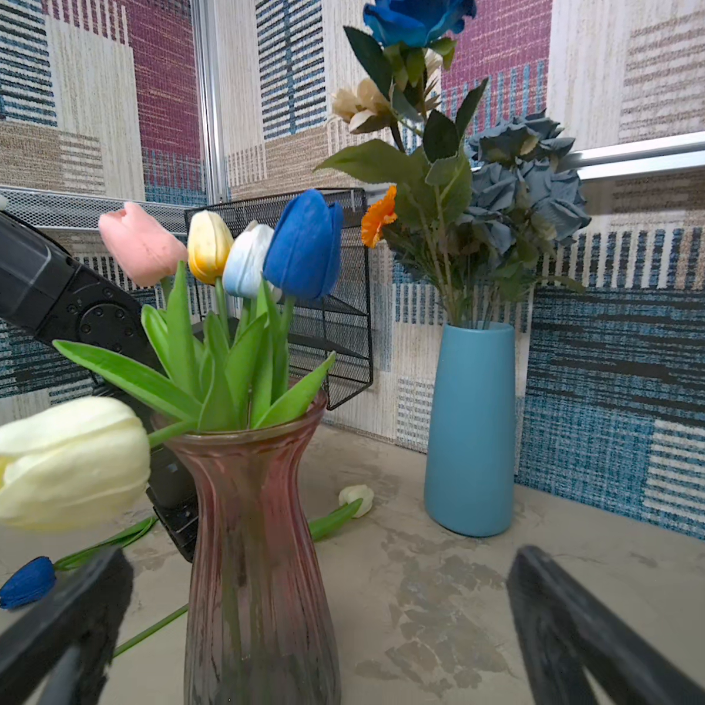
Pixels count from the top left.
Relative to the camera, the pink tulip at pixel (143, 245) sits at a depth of 22.2 centimetres.
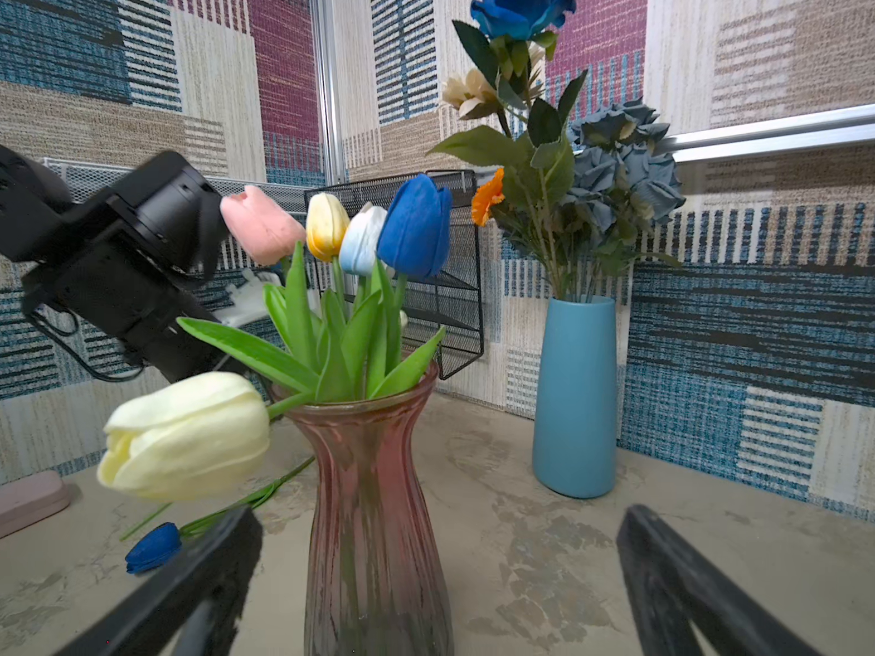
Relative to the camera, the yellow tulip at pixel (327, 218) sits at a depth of 25.9 centimetres.
